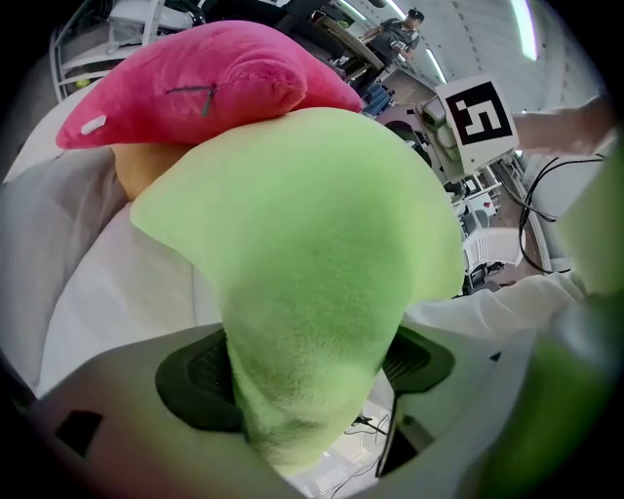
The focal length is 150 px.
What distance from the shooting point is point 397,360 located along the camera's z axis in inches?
2.97

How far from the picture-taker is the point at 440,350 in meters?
0.050
